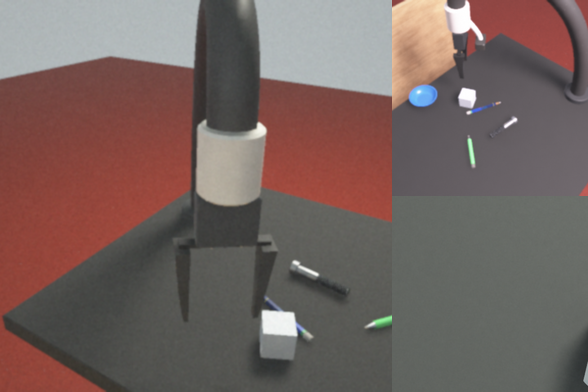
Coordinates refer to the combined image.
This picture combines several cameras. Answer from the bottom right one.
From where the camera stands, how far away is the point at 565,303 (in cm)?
18.5

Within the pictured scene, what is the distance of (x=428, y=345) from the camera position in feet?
0.61

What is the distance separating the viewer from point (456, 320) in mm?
186

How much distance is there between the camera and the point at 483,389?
0.19 meters

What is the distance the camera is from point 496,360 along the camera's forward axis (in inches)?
7.35

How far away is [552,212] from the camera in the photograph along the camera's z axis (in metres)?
0.18

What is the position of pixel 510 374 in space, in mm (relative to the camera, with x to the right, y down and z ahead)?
(13, 50, 187)

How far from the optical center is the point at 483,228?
18.4cm

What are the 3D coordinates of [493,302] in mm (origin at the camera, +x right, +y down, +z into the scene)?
(2, 5, 186)

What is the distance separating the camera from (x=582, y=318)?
0.18 metres

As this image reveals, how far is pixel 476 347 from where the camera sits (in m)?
0.19
